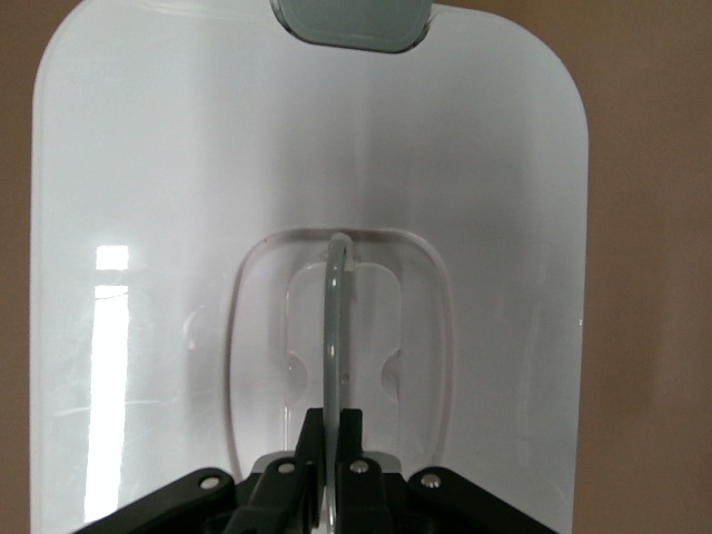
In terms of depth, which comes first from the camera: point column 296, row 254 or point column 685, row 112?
Point column 296, row 254
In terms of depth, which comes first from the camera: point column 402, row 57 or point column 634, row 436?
Point column 402, row 57
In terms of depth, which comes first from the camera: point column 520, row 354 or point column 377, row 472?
Point column 377, row 472
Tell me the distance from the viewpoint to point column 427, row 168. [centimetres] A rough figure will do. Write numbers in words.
Twenty centimetres
